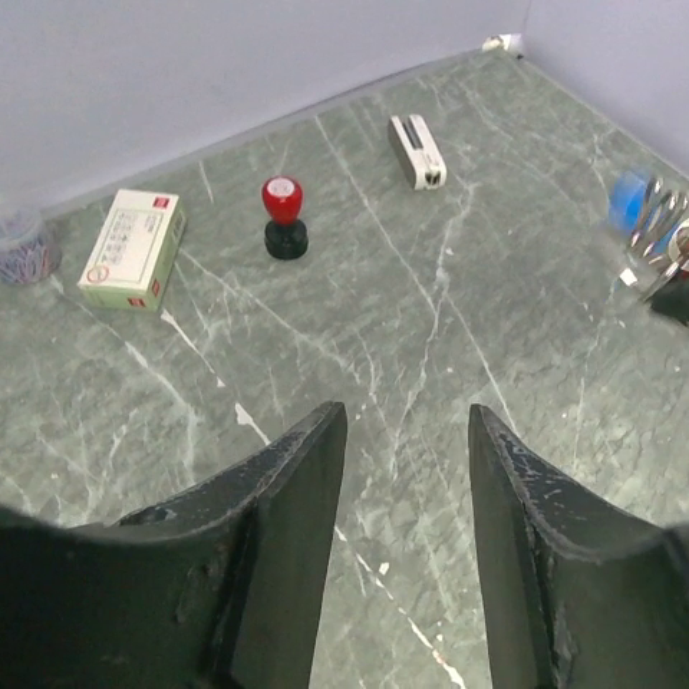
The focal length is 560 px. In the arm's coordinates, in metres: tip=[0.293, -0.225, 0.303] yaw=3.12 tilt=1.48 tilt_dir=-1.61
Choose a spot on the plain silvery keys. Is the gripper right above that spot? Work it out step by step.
Plain silvery keys: at (663, 216)
Going straight down, the gripper lands at: (372, 612)
Gap right in the image: about 0.084 m
Gap up in the image: about 0.088 m
Image right, in the arm's axes = (cos(yaw), sin(yaw)) = (cos(3.12), sin(3.12)) = (-1.000, 0.022)
Image up, in the arm's axes = (-sin(yaw), cos(yaw)) = (-0.022, -1.000)
Move = gap right * image right + gap up * image up = 0.084 * (-1.000, 0.022) + 0.088 * (-0.022, -1.000) = (-0.086, -0.086) m
Goal = tip + move = (0.293, -0.225) + (-0.086, -0.086) = (0.207, -0.311) m
Length of the move = sqrt((-0.086)^2 + (-0.086)^2) = 0.122 m
Lined up (within 0.02 m)? 0.122 >= 0.02, so no
